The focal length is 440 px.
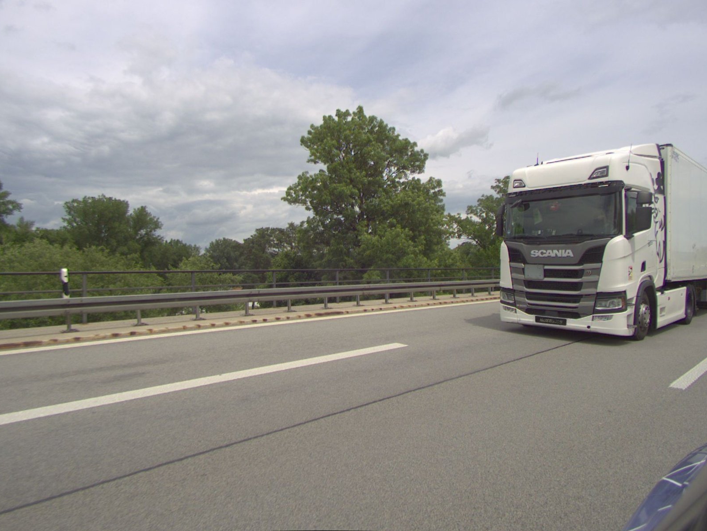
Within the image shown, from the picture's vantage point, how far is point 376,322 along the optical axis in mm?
10178

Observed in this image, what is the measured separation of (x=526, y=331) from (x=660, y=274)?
2.89 m

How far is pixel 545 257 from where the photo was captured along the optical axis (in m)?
9.24

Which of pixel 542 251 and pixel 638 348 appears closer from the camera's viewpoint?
pixel 638 348

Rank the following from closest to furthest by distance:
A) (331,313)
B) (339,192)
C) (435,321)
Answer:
(435,321)
(331,313)
(339,192)

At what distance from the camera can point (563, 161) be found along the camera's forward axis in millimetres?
9290

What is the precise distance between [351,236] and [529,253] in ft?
80.6

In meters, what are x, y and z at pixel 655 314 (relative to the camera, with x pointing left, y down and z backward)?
(-6.26, 0.99, -9.60)

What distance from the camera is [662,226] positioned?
9.58m

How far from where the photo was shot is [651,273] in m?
9.15

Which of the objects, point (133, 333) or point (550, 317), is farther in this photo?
point (550, 317)

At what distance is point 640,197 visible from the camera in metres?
8.65

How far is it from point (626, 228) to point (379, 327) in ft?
16.2

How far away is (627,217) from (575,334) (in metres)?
2.40

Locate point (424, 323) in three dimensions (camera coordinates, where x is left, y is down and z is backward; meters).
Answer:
(-1.62, 1.28, -10.29)

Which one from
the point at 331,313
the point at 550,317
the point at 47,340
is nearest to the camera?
the point at 47,340

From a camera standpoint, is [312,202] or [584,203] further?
[312,202]

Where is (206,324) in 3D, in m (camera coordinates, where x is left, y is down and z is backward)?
(3.19, 1.23, -9.31)

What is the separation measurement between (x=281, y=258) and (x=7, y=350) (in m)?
29.4

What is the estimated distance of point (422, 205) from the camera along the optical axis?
110ft

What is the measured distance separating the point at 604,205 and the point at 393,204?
74.9 feet

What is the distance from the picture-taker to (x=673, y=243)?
10.1 metres

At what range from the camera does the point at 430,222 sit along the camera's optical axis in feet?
110
